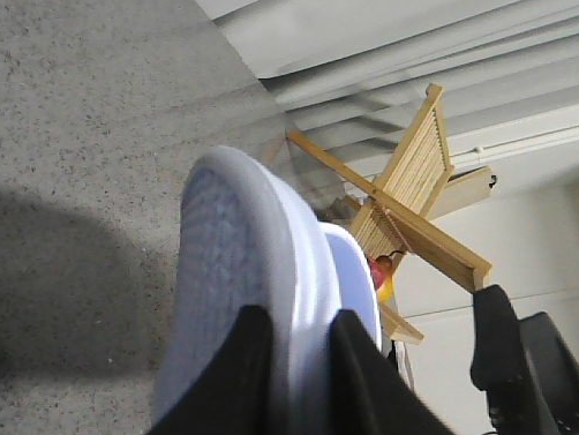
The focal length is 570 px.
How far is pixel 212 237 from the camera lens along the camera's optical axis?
142 mm

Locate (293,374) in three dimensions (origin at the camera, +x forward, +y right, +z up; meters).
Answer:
(0.097, 0.001, -0.026)

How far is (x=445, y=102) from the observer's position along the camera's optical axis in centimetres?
111.6

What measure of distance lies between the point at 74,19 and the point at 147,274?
0.201 m

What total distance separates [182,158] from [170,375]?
0.413 m

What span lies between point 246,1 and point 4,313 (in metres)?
0.539

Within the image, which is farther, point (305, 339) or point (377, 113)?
point (377, 113)

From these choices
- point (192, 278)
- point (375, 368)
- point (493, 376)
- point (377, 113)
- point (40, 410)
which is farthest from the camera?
point (377, 113)

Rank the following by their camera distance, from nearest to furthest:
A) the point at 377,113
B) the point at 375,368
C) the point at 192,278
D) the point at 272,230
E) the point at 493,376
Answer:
the point at 375,368 → the point at 272,230 → the point at 192,278 → the point at 493,376 → the point at 377,113

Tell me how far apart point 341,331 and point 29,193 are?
0.960 ft

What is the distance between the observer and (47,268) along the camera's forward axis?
0.344 m

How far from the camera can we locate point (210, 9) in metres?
0.724

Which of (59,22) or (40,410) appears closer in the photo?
(40,410)

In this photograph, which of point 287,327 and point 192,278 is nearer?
point 287,327

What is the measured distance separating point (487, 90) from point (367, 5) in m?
0.428

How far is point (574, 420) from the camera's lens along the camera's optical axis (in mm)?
344

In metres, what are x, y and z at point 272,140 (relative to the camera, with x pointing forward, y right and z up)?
(0.897, -0.027, 0.123)

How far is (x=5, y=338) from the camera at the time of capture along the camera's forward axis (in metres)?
0.303

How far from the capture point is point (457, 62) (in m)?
0.966

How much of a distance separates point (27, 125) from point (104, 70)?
0.118 metres

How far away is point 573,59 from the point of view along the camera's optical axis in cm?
101.5

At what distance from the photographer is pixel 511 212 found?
6.049 feet

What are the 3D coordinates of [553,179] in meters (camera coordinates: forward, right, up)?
(1.721, 0.801, 0.116)
